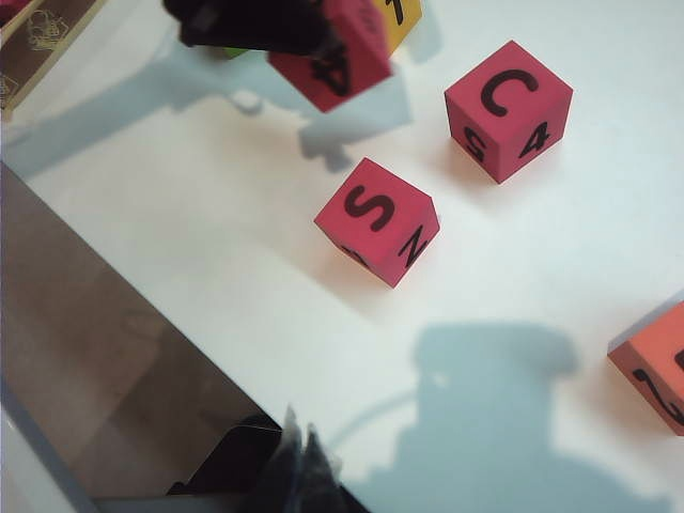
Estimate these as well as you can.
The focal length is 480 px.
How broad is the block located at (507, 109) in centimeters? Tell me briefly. Looks like 6.9 centimeters.
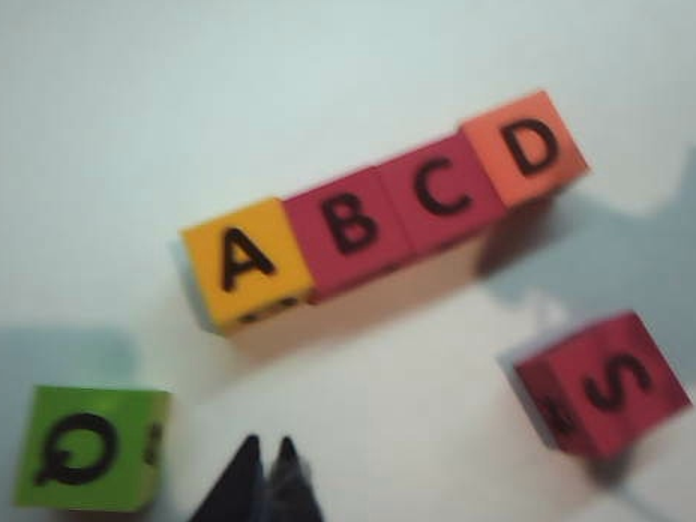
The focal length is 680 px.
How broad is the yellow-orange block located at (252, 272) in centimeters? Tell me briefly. Looks like 4.9 centimeters.
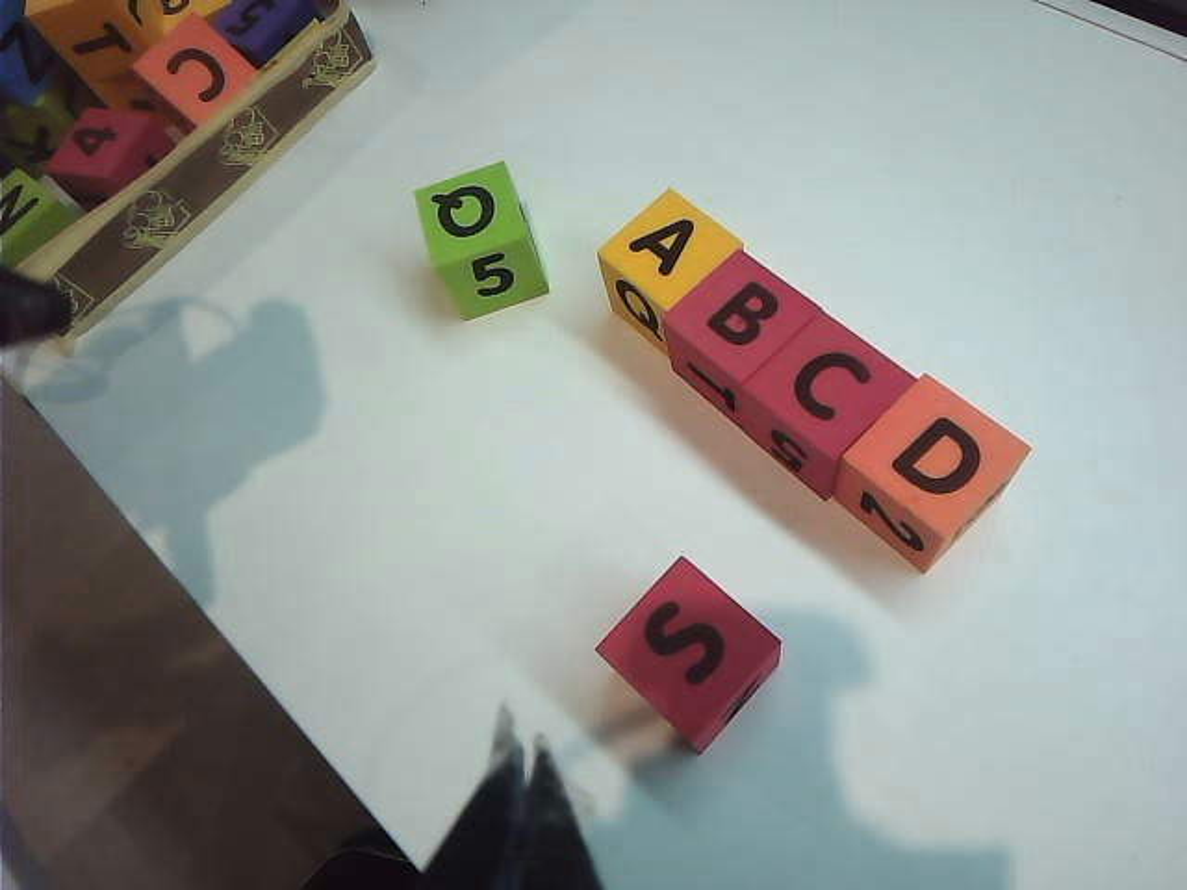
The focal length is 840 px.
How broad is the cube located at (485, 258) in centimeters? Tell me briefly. Looks like 5.1 centimeters.
